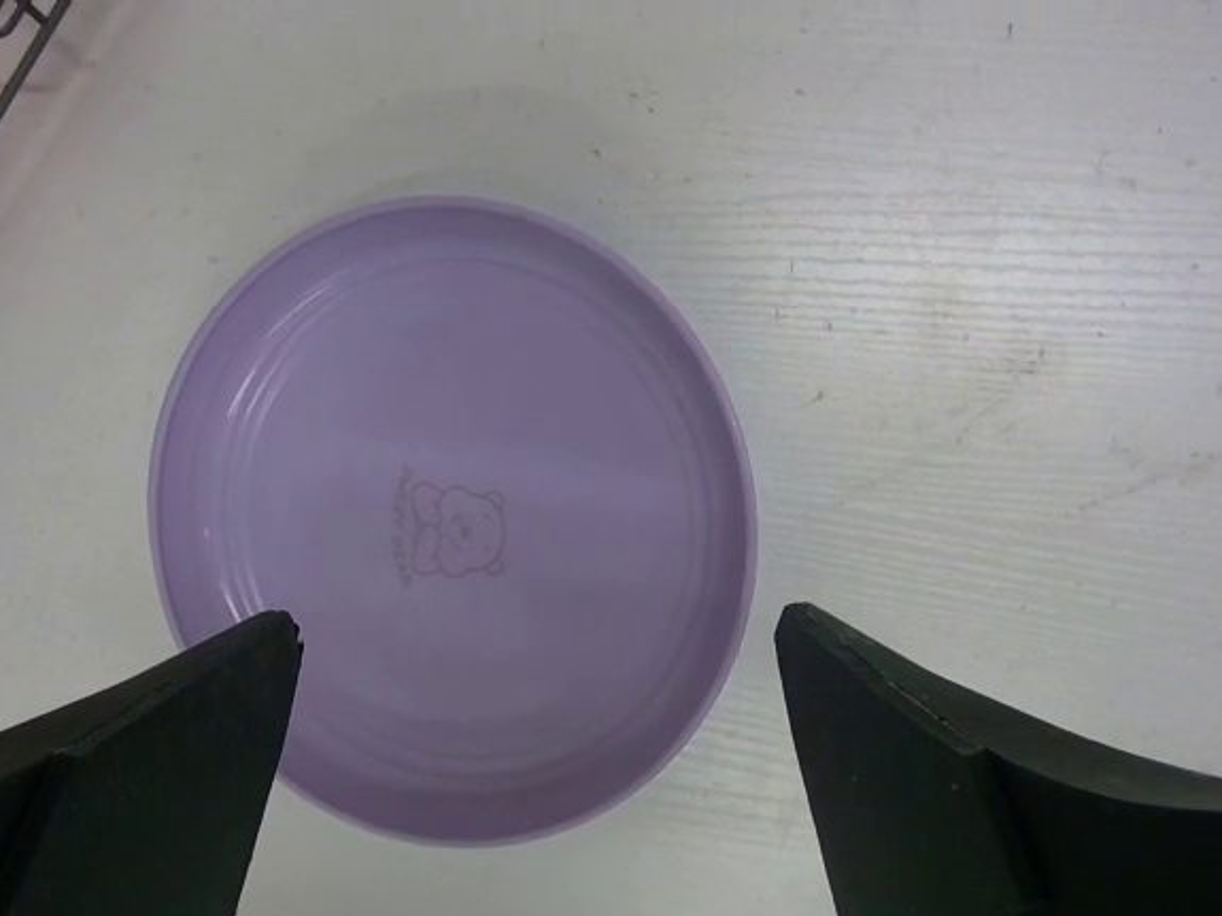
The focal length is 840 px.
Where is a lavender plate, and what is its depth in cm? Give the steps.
Pixel: (449, 440)
Endpoints: (263, 260), (653, 772)
Size in pixels = √((653 − 263)² + (772 − 260)²) = 644 px
Actual size ≈ 19.3 cm
Distance from the camera = focal length × actual size / size in pixels = 840 × 19.3 / 644 = 25.2 cm
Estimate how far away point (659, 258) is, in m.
0.27
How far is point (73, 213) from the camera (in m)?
0.30
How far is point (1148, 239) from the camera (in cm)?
23.9
